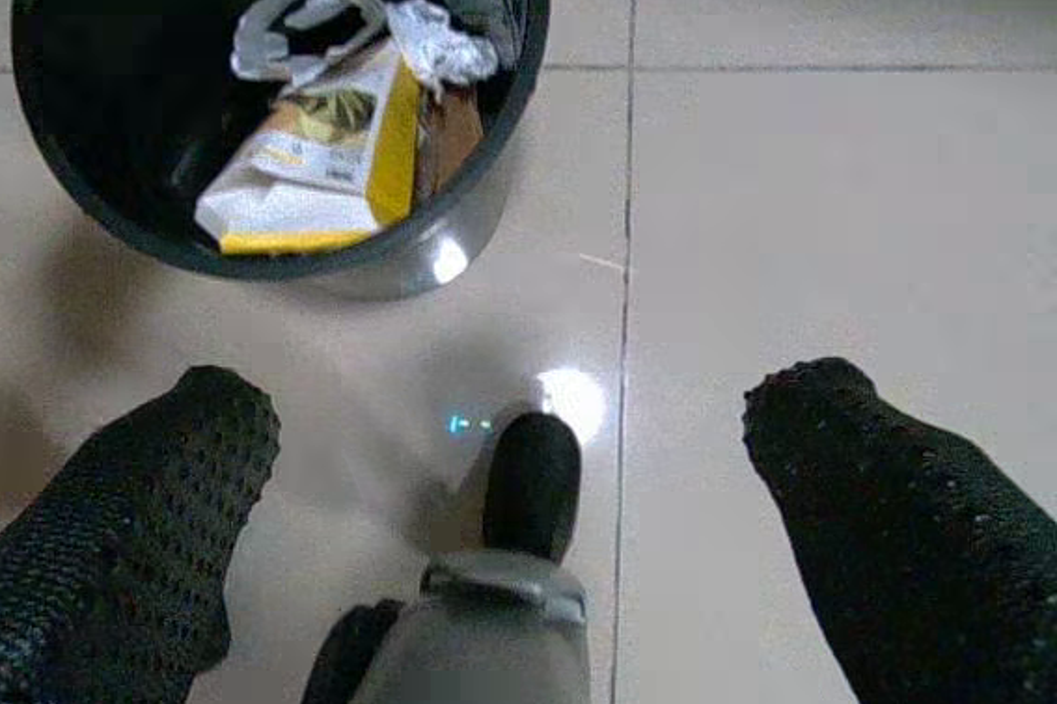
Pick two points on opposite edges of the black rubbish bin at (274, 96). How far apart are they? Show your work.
Actual span ≈ 23.9 cm
Endpoints: (21, 96), (528, 96)
Apparent span = 528 − 21 = 507 px
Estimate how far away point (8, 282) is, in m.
0.631
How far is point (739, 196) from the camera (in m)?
0.586
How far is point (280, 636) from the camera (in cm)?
59.4
